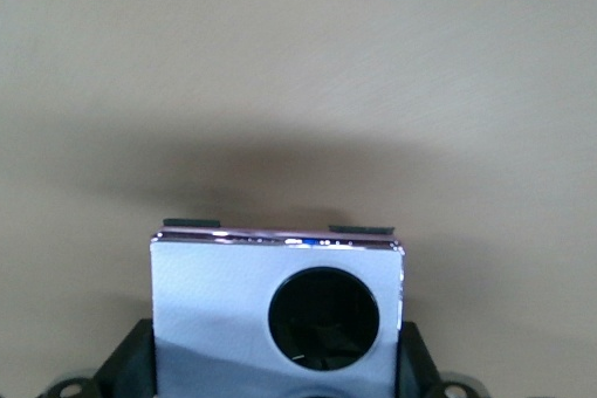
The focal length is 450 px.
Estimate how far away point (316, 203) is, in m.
0.184
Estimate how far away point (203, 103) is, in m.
0.183
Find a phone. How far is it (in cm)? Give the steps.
Pixel: (278, 322)
Edge pixels: (155, 337), (397, 337)
Size in pixels = 397 - 155 = 242 px
Physical size ≈ 7.4 cm
Distance from the camera = focal length * physical size / size in pixels = 450 * 7.4 / 242 = 13.8 cm
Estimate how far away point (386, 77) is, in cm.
17.8
